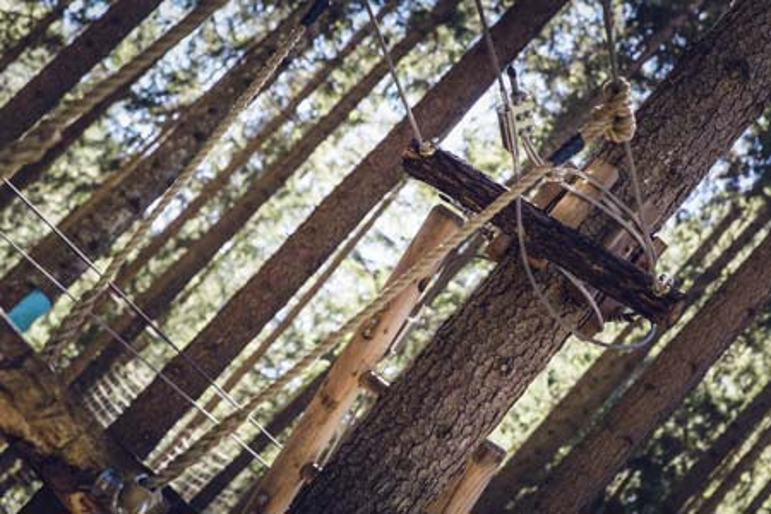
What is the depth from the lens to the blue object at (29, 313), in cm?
531.2
